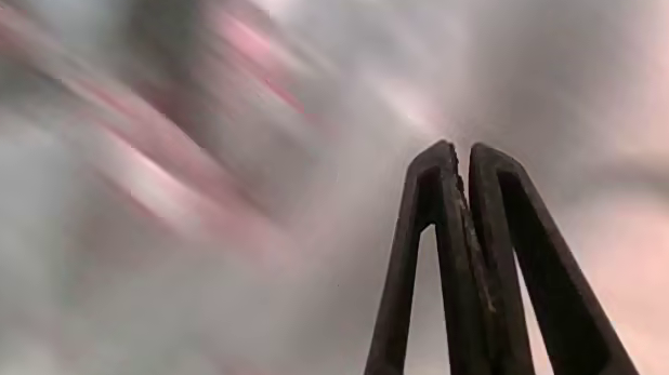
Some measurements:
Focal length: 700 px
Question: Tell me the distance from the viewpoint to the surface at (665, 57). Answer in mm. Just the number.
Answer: 400

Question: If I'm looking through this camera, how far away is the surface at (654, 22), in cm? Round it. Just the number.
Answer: 39

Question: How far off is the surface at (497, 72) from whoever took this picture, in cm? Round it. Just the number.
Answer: 41

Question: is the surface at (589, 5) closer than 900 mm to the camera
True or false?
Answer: True.

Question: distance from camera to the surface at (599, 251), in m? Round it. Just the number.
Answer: 0.46

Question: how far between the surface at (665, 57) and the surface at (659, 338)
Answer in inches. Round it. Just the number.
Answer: 8

